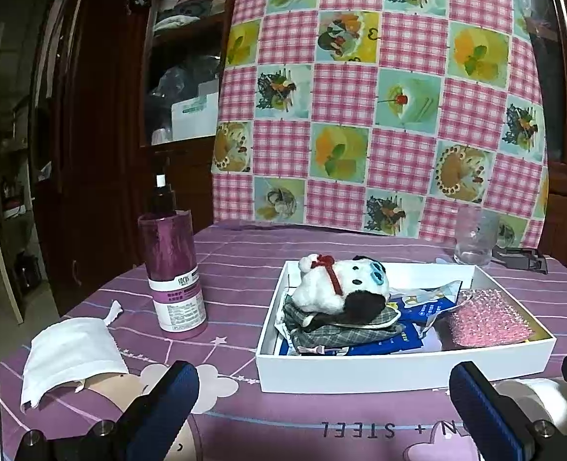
Quick one: depth of the grey plaid cloth at pixel x=341, y=332 in centimeters? A rough figure will do. Number only.
=> 24
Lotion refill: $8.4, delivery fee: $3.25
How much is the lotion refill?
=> The lotion refill costs $8.4.
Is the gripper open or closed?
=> The gripper is open.
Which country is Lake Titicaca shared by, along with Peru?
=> Bolivia
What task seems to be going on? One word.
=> Packing
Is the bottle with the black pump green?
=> No, the bottle with the black pump is purple.
